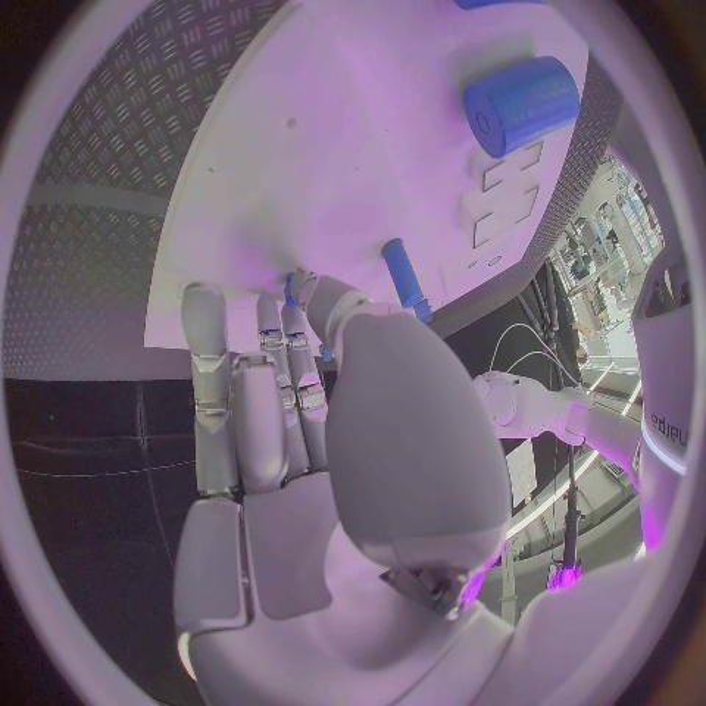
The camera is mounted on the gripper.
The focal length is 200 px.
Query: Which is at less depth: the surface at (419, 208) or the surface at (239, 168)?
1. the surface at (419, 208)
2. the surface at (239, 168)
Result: 2
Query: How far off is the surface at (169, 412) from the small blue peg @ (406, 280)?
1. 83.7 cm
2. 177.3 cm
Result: 1
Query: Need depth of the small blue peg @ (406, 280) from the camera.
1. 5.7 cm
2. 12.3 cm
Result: 2
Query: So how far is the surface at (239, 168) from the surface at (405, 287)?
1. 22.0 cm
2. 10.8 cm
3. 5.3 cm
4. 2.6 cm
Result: 2
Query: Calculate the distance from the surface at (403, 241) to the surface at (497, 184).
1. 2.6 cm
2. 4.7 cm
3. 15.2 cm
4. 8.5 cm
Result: 4
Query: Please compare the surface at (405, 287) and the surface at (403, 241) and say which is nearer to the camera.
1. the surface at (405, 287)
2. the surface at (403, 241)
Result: 1
